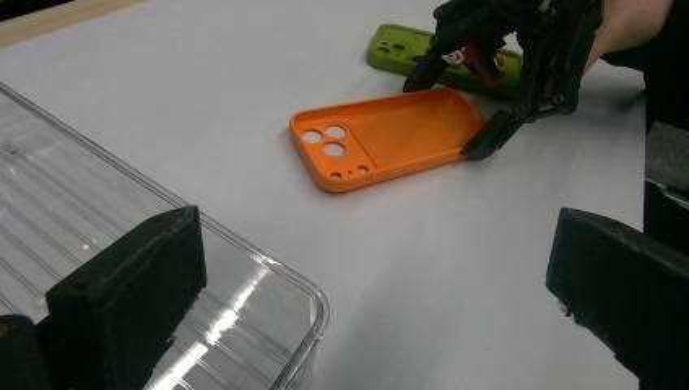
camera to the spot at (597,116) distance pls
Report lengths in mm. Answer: Maybe 324 mm.
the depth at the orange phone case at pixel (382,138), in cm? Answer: 26.7 cm, roughly.
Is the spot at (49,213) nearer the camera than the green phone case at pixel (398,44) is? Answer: yep
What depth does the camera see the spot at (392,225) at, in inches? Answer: Estimated at 8.7 in.
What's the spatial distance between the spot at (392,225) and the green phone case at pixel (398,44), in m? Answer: They're about 0.211 m apart.
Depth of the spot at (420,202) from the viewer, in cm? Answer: Close to 23.5 cm.
